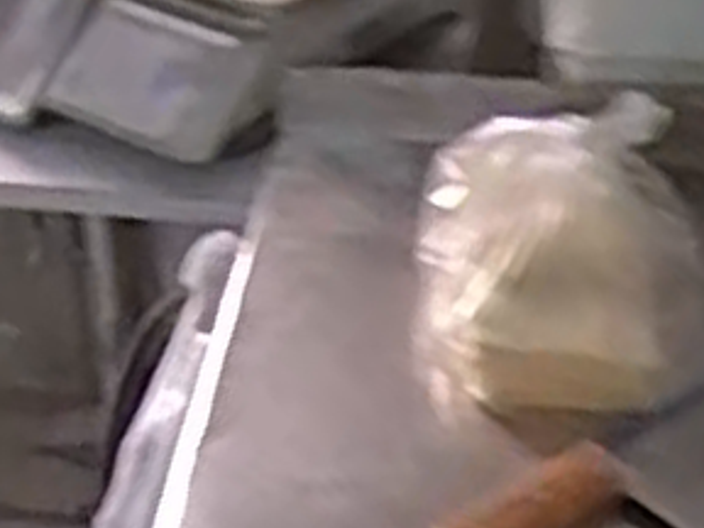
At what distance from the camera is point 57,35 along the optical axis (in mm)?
1309

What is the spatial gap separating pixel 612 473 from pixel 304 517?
0.529 ft

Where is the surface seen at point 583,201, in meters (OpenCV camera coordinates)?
(0.137, -0.037, 1.010)

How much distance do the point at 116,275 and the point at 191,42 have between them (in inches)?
23.12

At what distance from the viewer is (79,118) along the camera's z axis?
131.2 centimetres

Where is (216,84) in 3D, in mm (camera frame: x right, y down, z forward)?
(-103, -137, 1275)

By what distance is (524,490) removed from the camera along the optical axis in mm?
863

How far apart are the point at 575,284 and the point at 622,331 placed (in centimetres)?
3.7

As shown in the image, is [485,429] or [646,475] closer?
[646,475]

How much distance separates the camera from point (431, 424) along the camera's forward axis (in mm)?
949

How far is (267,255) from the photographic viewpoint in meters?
1.10

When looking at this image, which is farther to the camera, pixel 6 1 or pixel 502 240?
pixel 6 1

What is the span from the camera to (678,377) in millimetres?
963

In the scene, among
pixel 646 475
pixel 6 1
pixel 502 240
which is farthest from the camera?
pixel 6 1

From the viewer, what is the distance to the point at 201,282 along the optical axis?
43.90 inches

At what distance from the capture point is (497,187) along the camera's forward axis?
1.02m

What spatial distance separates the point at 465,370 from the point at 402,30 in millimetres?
448

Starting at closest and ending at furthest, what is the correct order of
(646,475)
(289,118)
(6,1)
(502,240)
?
(646,475), (502,240), (289,118), (6,1)

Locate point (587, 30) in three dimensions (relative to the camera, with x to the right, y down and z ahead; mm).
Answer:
(169, -168, 1217)

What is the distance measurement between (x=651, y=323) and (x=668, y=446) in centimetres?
9.1

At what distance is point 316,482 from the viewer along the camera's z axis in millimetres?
901

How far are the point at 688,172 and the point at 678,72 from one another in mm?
90
